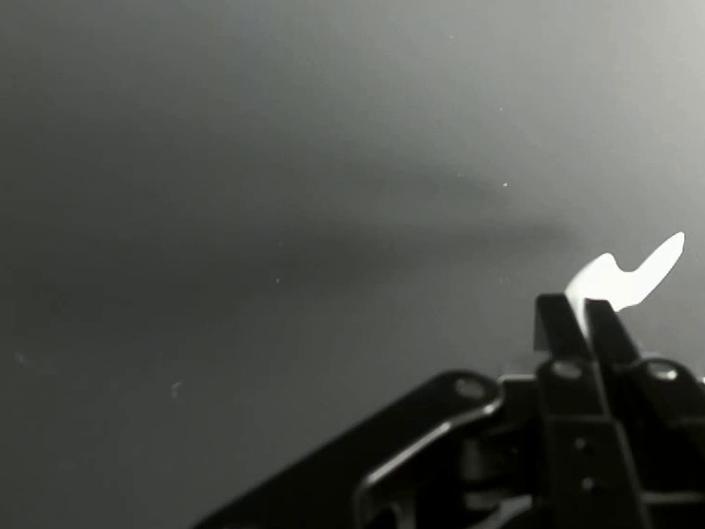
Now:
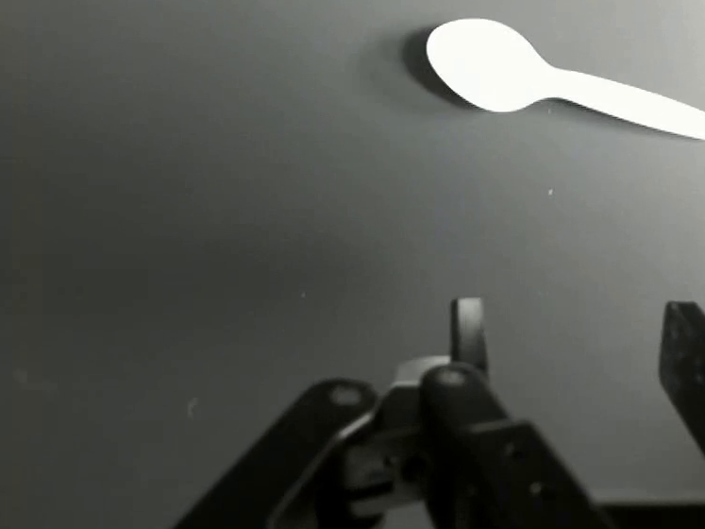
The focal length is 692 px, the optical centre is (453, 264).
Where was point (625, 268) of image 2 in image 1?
[577, 256]
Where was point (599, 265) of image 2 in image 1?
[553, 254]
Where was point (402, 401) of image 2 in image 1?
on the gripper
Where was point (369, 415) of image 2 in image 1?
on the gripper
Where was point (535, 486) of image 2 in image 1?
on the gripper
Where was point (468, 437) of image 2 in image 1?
on the gripper
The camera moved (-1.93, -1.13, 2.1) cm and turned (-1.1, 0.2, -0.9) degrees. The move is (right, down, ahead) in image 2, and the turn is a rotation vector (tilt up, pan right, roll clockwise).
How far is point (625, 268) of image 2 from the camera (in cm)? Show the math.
In image 1: (577, 256)
Lens distortion: small
Without the rotation = (577, 256) rotated by (1.1, -0.2, 0.9) degrees = (575, 245)
Disparity in x = 575 - 625 = -50 px
Pixels from centre = 575 - 453 = 122 px
Depth = (focal length · move right - pixels from centre · move ahead) / disparity = (692 · (-1.93) - 122 · 2.1) / (-50) = (-1335.56 - 256.2) / (-50) = -1591.76 / (-50) = 31.8 cm
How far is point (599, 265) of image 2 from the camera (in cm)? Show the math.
In image 1: (553, 254)
Lens distortion: small
Without the rotation = (553, 254) rotated by (1.1, -0.2, 0.9) degrees = (551, 242)
Disparity in x = 551 - 599 = -48 px
Pixels from centre = 551 - 453 = 98 px
Depth = (focal length · move right - pixels from centre · move ahead) / disparity = (692 · (-1.93) - 98 · 2.1) / (-48) = (-1335.56 - 205.8) / (-48) = -1541.36 / (-48) = 32.1 cm
